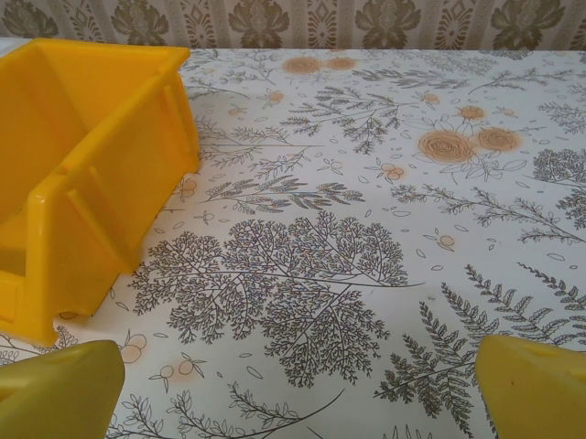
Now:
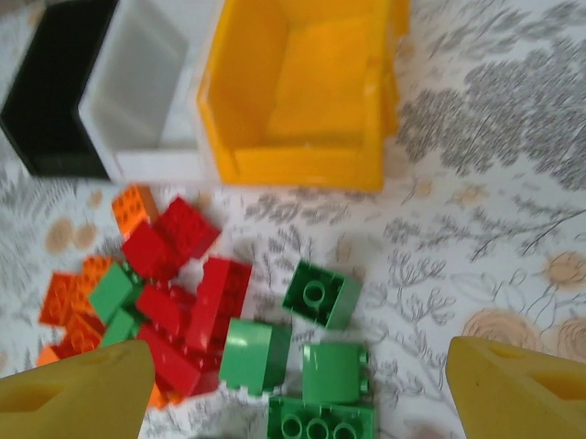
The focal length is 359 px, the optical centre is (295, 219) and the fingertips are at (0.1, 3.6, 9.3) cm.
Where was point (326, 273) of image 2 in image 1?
out of view
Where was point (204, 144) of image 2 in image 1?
out of view
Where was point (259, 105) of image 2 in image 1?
out of view
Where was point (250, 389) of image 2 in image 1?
out of view
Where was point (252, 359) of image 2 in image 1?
out of view
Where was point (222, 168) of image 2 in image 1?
out of view
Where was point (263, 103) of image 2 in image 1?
[6, 206]
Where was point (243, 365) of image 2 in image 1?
out of view
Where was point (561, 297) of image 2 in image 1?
out of view
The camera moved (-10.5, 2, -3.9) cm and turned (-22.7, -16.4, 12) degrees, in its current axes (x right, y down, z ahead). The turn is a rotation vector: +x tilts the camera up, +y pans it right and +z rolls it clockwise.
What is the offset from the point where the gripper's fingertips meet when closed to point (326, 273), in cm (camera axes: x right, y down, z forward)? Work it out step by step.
In image 1: out of view, so can't triangulate
Depth ~ 21.0 cm
Right of the camera = (x - centre x) * depth / focal length = (326 - 295) * 21.0 / 359 = 1.8 cm
Down from the camera = (y - centre y) * depth / focal length = (273 - 219) * 21.0 / 359 = 3.2 cm
Offset = (right, down, depth) - fingertips = (1.8, 3.2, 21.0) - (0.1, 3.6, 9.3) = (1.7, -0.4, 11.7) cm
Between the fingers? no
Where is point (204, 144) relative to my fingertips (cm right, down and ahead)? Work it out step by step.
In image 1: out of view, so can't triangulate
Depth ~ 25.5 cm
Right of the camera = (x - centre x) * depth / focal length = (204 - 295) * 25.5 / 359 = -6.5 cm
Down from the camera = (y - centre y) * depth / focal length = (144 - 219) * 25.5 / 359 = -5.3 cm
Offset = (right, down, depth) - fingertips = (-6.5, -5.3, 25.5) - (0.1, 3.6, 9.3) = (-6.6, -8.9, 16.2) cm
Between the fingers? no
